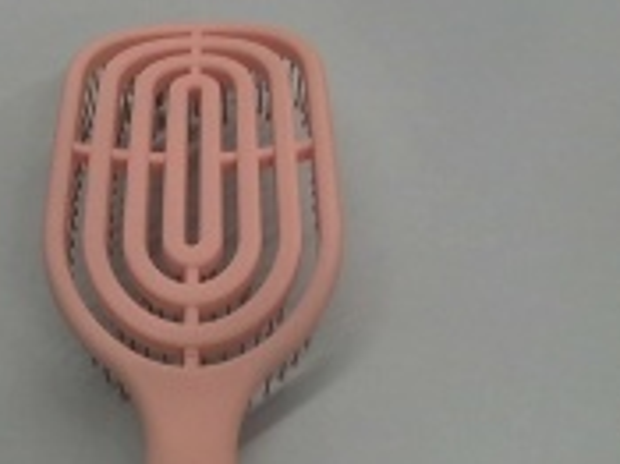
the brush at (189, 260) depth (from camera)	18.2 cm
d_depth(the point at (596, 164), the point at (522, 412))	5.4 cm
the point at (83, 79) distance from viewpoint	20.5 cm
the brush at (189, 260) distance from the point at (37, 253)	5.7 cm
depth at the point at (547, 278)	23.7 cm
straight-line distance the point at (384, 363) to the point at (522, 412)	3.7 cm
